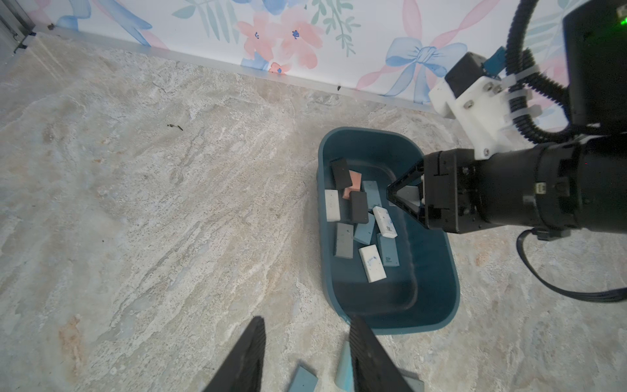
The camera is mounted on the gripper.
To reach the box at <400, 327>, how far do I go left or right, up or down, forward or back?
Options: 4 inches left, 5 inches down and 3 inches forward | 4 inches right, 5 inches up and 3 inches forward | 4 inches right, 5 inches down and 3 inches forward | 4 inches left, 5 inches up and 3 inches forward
4 inches right, 5 inches down and 3 inches forward
